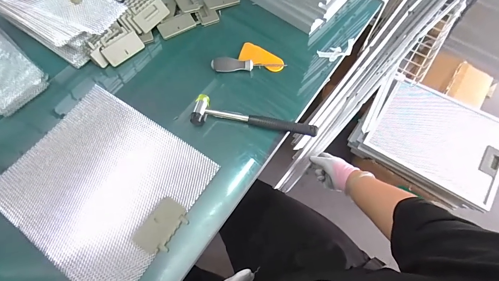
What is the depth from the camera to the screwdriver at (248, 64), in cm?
55.1
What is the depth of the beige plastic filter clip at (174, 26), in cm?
61.6
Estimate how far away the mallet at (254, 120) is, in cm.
49.9
